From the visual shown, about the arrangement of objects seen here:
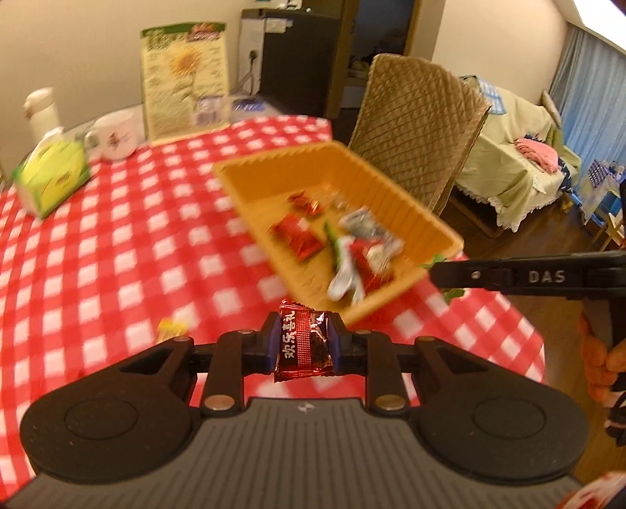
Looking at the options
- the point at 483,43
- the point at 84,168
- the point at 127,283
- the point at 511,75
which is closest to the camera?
the point at 127,283

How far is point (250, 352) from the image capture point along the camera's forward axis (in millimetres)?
93

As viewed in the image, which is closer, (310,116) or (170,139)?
(170,139)

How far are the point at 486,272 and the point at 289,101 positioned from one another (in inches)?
42.09

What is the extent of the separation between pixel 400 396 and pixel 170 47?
0.683 m

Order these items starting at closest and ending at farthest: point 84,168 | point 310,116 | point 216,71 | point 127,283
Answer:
point 127,283, point 84,168, point 216,71, point 310,116

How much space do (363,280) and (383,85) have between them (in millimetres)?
807

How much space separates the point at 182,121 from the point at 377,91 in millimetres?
660

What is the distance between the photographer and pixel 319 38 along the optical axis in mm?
897

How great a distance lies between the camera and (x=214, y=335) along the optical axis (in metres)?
0.271

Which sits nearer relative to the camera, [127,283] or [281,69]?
[127,283]

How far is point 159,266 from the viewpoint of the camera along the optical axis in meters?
0.322

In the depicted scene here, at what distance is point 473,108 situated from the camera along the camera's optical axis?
2.119 ft

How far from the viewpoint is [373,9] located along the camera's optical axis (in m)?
2.529

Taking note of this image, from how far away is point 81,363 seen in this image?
21.8 centimetres

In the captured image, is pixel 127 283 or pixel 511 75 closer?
pixel 127 283

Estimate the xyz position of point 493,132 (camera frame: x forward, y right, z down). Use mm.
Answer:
(1881, 1528, -938)

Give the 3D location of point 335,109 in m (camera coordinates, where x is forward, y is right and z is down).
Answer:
(2.757, 0.311, -1.422)

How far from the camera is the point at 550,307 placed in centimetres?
131.7

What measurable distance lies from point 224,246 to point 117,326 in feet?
0.544

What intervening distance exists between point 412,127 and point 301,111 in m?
0.468

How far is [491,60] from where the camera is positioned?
5.471ft

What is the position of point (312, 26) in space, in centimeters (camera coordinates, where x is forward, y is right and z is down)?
(84.7, 2.8, -81.3)
